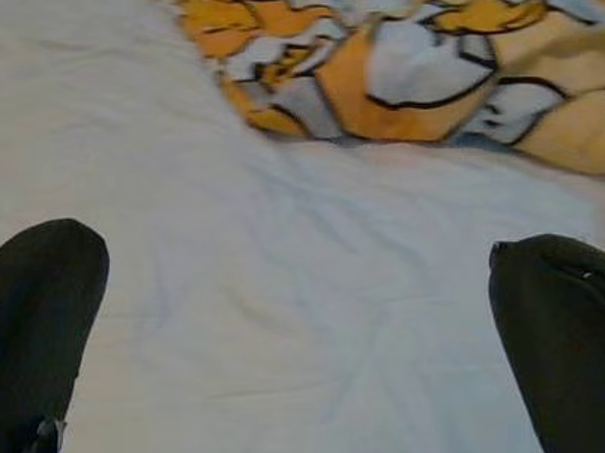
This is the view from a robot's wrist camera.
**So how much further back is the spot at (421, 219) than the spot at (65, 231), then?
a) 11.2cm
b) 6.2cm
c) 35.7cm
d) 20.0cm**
c

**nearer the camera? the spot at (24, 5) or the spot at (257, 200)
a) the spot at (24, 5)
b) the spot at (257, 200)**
b

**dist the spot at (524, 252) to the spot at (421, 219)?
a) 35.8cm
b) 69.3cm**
a

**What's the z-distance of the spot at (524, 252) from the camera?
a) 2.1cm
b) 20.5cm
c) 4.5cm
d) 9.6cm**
d

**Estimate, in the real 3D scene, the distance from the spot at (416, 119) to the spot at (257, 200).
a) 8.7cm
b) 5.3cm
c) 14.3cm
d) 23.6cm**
c

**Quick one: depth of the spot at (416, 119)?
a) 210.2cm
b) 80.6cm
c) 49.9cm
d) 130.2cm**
c

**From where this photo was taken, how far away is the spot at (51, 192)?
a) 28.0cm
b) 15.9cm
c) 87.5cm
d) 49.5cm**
d

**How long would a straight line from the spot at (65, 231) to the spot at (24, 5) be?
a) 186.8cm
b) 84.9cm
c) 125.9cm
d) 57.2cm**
b

